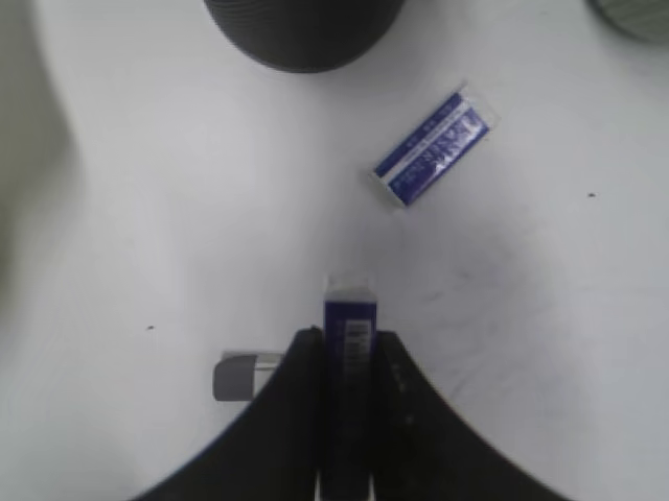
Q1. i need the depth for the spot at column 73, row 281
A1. About 0.201 metres.

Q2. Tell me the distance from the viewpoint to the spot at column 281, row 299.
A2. About 0.206 metres.

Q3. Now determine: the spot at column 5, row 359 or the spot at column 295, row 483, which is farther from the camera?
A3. The spot at column 5, row 359.

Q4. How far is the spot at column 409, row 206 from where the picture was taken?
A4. About 0.205 metres.

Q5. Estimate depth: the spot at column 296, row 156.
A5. About 0.200 metres.

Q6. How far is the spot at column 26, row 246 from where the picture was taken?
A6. About 0.198 metres.

